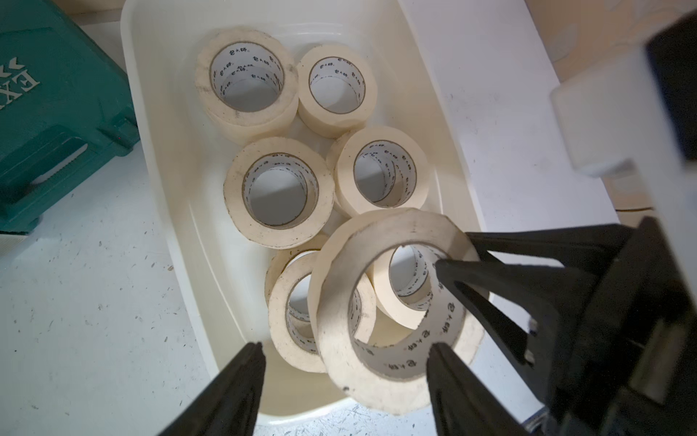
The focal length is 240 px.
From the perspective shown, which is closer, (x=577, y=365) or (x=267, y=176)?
(x=577, y=365)

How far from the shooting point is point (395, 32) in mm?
334

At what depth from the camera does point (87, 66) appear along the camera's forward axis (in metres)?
0.260

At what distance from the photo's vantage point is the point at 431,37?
42.1 centimetres

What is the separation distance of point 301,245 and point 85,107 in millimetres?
263

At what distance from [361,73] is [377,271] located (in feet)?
0.836

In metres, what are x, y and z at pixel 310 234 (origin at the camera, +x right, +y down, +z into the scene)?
(-0.039, 0.018, 0.263)

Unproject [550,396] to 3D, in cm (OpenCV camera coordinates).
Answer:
(9.1, 7.5, 10.9)

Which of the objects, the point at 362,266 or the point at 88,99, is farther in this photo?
the point at 88,99

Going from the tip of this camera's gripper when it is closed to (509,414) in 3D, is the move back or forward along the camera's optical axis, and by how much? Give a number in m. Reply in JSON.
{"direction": "back", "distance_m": 0.034}

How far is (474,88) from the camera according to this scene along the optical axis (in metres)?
0.426

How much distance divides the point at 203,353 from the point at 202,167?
0.696ft

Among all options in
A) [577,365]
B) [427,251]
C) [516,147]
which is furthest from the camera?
[516,147]

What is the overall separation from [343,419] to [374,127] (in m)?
0.349

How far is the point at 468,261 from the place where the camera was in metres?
0.155

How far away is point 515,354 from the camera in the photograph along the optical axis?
127 mm

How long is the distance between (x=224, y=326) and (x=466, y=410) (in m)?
0.248

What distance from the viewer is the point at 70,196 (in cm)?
28.6

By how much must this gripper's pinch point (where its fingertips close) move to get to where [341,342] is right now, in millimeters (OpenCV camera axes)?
(-4, 17, 44)

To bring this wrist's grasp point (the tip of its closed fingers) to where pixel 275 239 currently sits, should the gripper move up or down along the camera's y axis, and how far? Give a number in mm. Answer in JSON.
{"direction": "up", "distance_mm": 28}

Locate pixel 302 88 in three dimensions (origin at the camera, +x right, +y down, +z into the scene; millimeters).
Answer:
(-59, -159, 320)

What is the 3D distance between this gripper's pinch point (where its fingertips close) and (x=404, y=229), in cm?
7.4

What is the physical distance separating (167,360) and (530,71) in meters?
0.721

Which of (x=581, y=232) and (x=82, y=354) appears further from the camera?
(x=82, y=354)

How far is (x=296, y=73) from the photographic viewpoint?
0.938 ft

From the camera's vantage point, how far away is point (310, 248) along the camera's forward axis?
293mm

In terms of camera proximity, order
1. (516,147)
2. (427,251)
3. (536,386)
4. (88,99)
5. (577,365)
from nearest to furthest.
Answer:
(577,365) < (536,386) < (427,251) < (88,99) < (516,147)
